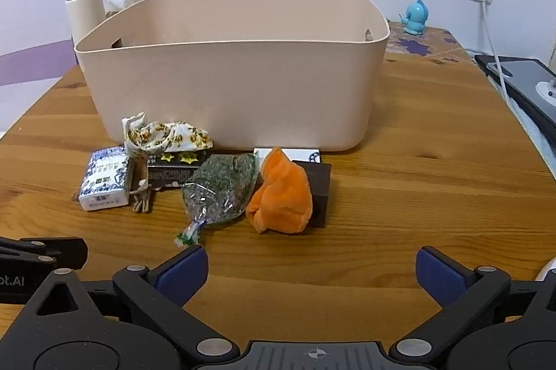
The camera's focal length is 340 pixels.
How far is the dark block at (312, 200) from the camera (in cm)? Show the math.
Real size ≈ 5.1 cm
Edges: (312, 162), (312, 228)
Apparent size = 228 - 162 = 66 px
Depth = focal length * real size / apparent size = 340 * 5.1 / 66 = 26.3 cm
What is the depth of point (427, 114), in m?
0.391
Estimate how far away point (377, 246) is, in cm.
24.7
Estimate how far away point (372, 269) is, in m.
0.232
